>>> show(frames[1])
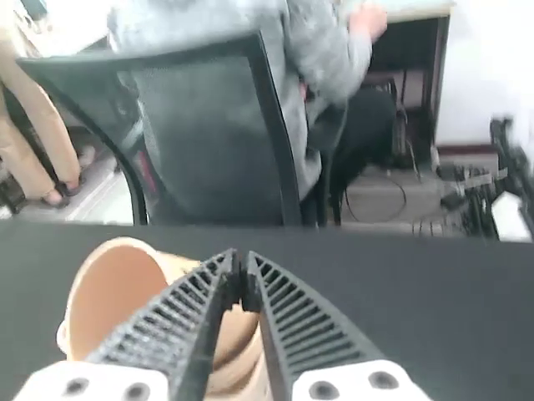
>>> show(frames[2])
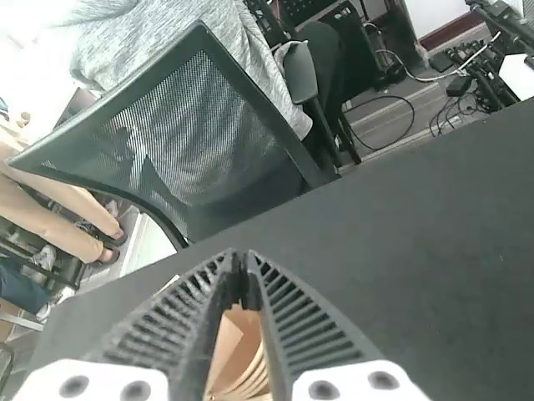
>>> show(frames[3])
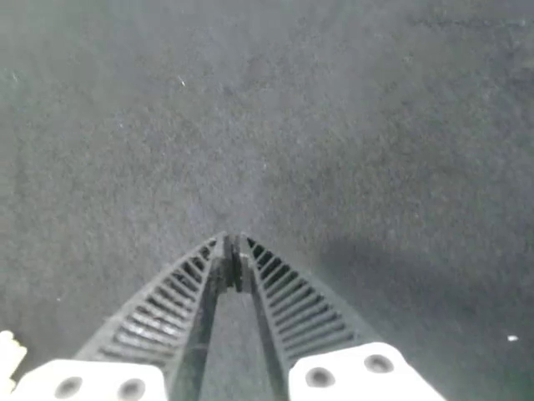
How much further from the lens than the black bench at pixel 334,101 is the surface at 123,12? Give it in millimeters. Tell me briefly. Looks like 41 mm.
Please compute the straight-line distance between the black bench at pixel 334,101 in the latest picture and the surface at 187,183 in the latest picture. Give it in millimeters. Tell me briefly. Somewhere around 72 mm.
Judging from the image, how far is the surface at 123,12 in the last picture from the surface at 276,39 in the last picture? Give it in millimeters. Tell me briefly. Approximately 87 mm.
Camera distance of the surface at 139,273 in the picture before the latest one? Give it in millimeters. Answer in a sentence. The camera is 660 mm from the surface at 139,273 in the picture before the latest one.
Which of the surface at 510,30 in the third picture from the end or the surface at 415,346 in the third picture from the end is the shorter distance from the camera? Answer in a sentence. I'd say the surface at 415,346 in the third picture from the end.
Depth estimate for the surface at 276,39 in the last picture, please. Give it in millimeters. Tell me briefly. Somewhere near 168 mm.
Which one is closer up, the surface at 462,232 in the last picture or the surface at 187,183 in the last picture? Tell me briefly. The surface at 462,232 in the last picture is closest.
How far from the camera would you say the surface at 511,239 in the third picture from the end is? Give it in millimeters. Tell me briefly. Roughly 415 mm from the viewpoint.
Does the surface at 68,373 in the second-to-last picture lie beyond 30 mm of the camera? Yes
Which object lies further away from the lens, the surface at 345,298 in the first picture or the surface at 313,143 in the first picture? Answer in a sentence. The surface at 313,143 in the first picture sits farther back.
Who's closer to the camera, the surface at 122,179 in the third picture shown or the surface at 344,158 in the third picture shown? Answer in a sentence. The nearer one is the surface at 344,158 in the third picture shown.
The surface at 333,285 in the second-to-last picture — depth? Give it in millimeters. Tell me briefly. Approximately 413 mm.
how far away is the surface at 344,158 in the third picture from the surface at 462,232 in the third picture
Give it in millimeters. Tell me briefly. Roughly 49 mm in a straight line.
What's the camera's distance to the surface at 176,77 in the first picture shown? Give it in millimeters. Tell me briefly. It's about 627 mm away.
